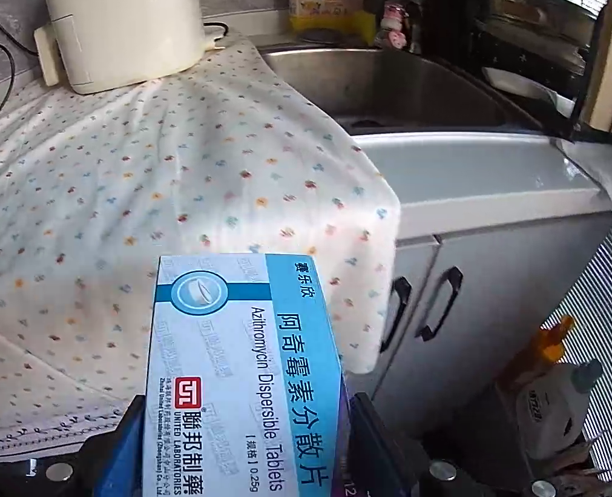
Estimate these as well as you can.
Query: Depth to the sink near (375, 82), please. Answer in mm. Digits only.
Result: 610
Query: Which one is more distant from the lens: the dotted white cloth near (104, 213) or the point at (165, 131)?
Result: point at (165, 131)
Query: Camera distance of the cream appliance near (121, 2)? Answer in mm. Digits only.
Result: 353
Query: Distance from camera: which is greater, the point at (208, 77) or the point at (53, 342)?
Result: point at (208, 77)
Query: What's the depth to the point at (477, 445)? Answer in mm. Digits only.
Result: 772
Query: Which object lies further away from the lens, the point at (559, 389) or the point at (335, 249)?
Result: point at (559, 389)
